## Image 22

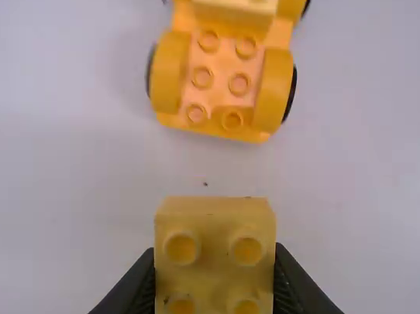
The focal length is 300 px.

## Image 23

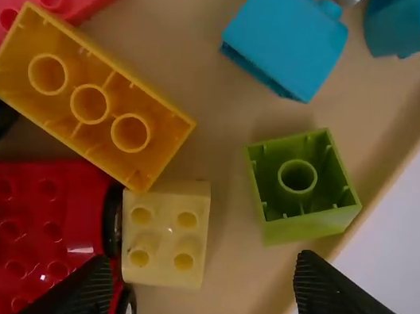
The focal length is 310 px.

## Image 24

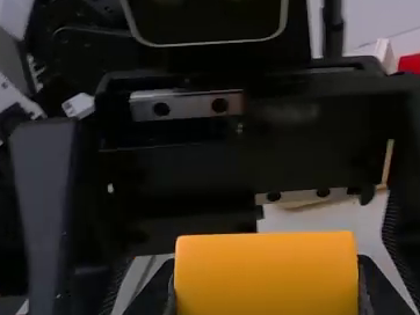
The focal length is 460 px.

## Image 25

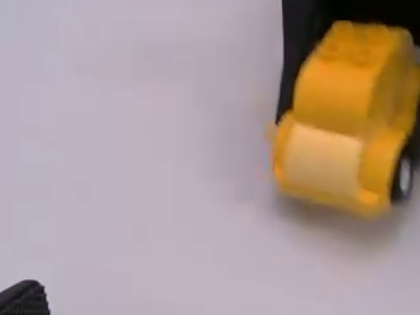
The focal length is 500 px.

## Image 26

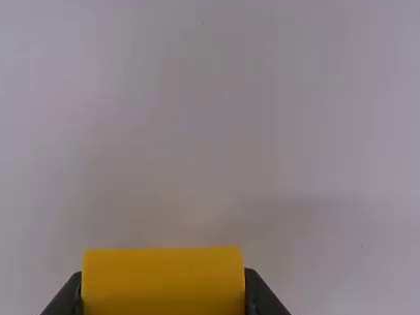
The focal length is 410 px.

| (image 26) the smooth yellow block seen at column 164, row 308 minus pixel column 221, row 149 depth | -42mm. |
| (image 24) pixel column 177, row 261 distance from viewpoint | 83mm. |
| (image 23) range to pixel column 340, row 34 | 97mm. |
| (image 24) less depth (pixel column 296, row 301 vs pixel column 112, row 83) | Pixel column 296, row 301. |
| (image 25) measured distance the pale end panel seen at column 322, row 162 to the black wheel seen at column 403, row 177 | 36mm. |
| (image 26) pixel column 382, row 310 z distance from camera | 136mm. |
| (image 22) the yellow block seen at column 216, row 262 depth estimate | 79mm. |
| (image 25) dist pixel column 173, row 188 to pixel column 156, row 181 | 12mm. |
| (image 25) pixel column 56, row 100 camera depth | 337mm. |
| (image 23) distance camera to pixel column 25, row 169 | 111mm. |
